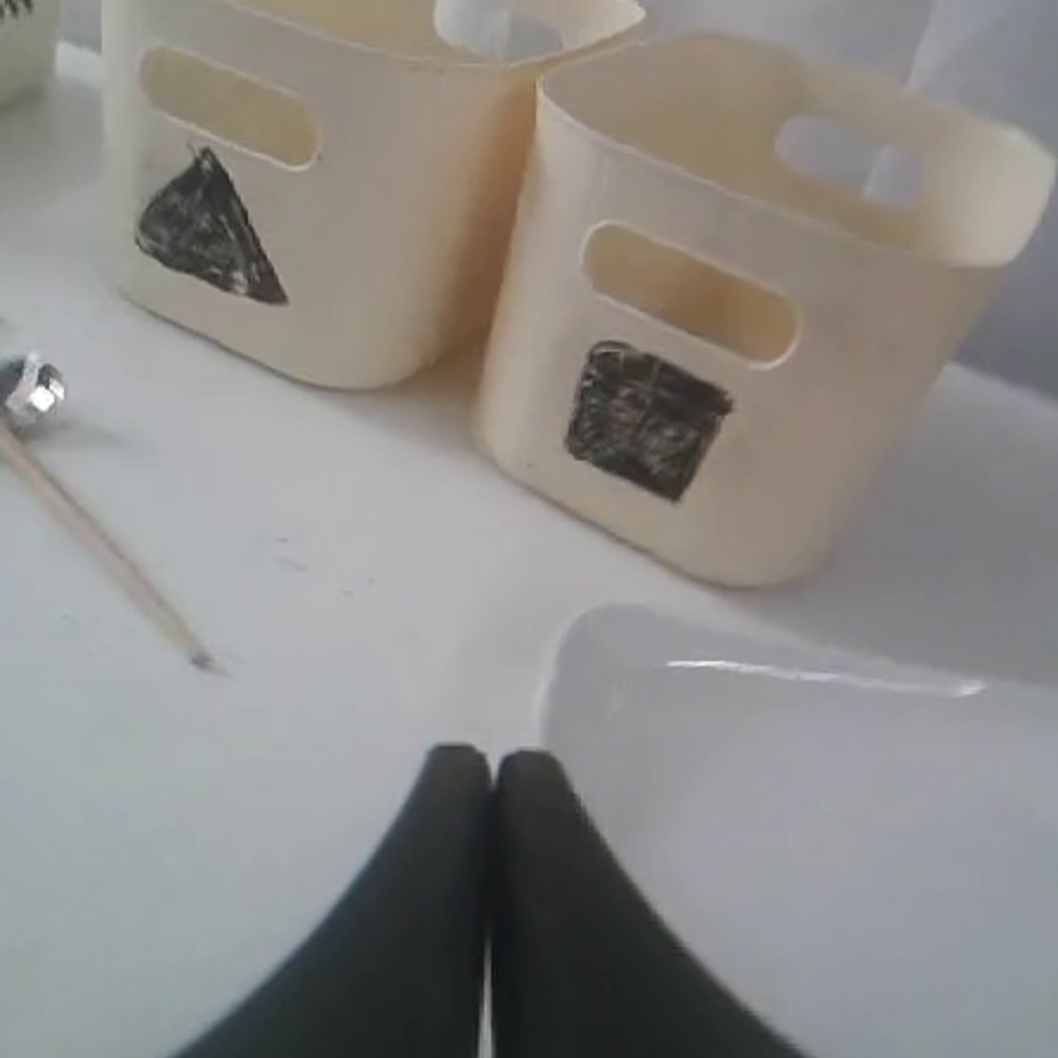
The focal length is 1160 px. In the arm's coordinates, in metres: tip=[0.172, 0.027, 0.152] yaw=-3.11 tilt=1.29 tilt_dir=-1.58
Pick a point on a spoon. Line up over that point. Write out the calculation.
Spoon: at (29, 390)
Spot straight below the gripper: below the image
Error right in the image: about -0.144 m
Error up in the image: about 0.294 m
Image right, in the arm's axes = (cos(yaw), sin(yaw)) = (cos(-3.11), sin(-3.11)) = (-1.000, -0.032)
Image up, in the arm's axes = (-sin(yaw), cos(yaw)) = (0.032, -1.000)
Move = error right * image right + error up * image up = -0.144 * (-1.000, -0.032) + 0.294 * (0.032, -1.000) = (0.153, -0.289) m
New position = tip + move = (0.172, 0.027) + (0.153, -0.289) = (0.325, -0.262) m
Length of the move = sqrt(0.153^2 + (-0.289)^2) = 0.327 m
Lined up to begin with (within 0.02 m)? 0.327 >= 0.02, so no
